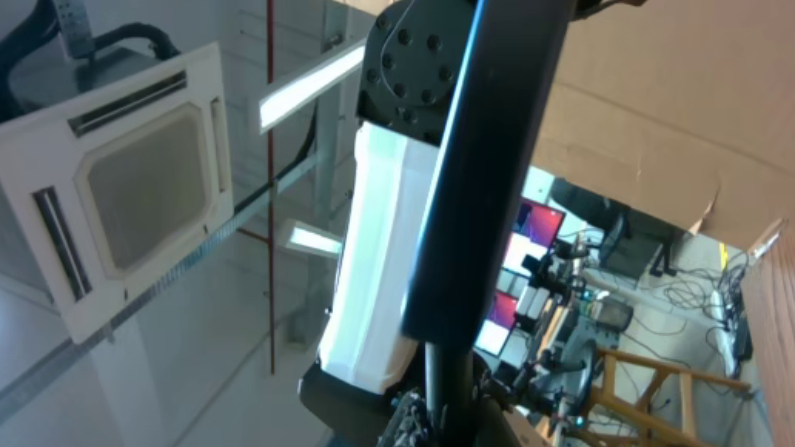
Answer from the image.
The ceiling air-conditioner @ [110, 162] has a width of 1.2 meters.
